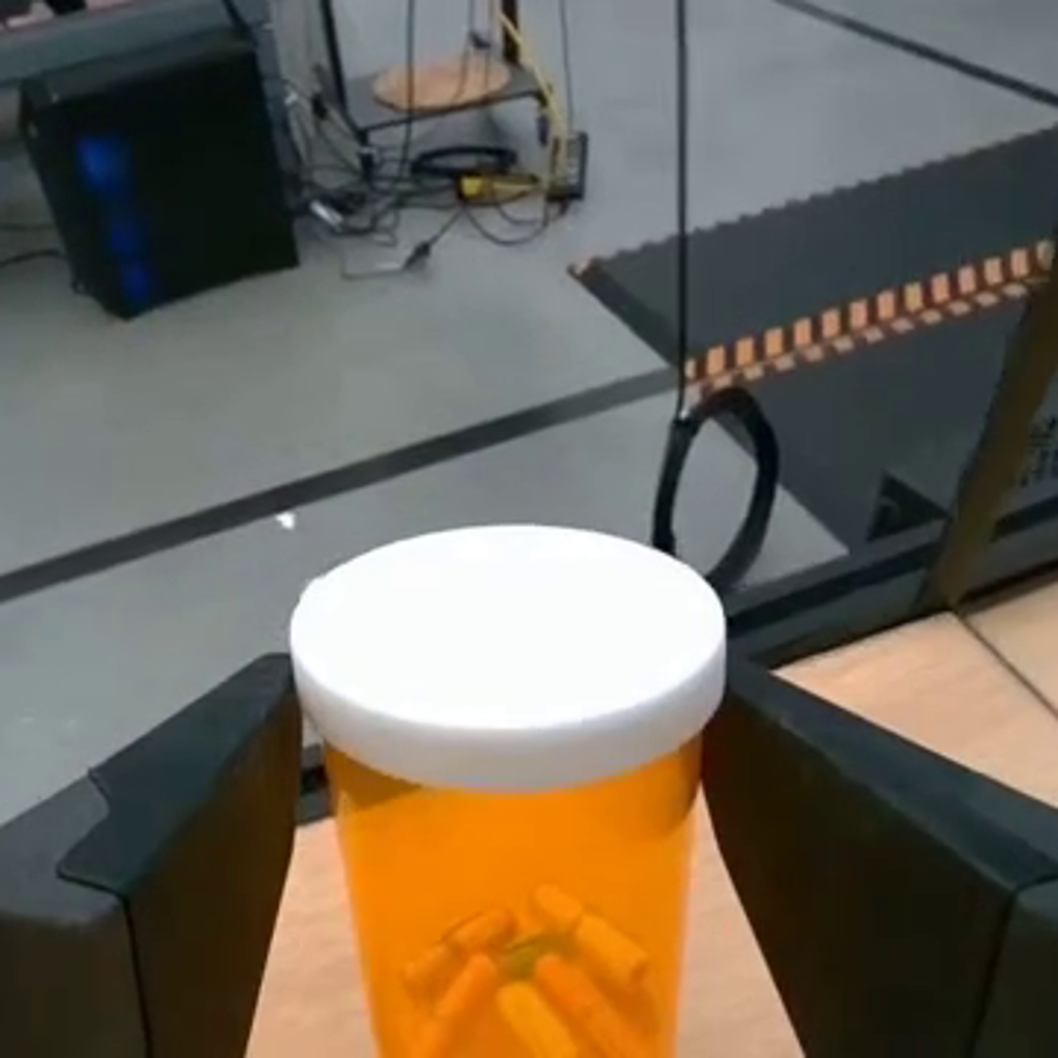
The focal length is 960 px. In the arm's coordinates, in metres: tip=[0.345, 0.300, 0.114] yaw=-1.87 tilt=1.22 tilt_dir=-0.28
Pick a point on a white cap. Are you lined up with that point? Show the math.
White cap: pixel (512, 653)
Spot straight below the gripper: (489, 705)
Gap right in the picture: about 0.002 m
Gap up in the picture: about -0.009 m, ignoring height (the point only appears above the landing spot because of the viewpoint)
Picture right, in the arm's axes = (cos(yaw), sin(yaw)) = (cos(-1.87), sin(-1.87)) = (-0.295, -0.956)
Picture up, in the arm's axes = (-sin(yaw), cos(yaw)) = (0.956, -0.295)
Move = gap right * picture right + gap up * picture up = 0.002 * (-0.295, -0.956) + (-0.009) * (0.956, -0.295) = (-0.009, 0.001) m
Goal = tip + move = (0.345, 0.300) + (-0.009, 0.001) = (0.336, 0.301) m
Distance to move = sqrt((-0.009)^2 + 0.001^2) = 0.009 m
Lined up (within 0.02 m)? 0.009 < 0.02, so yes
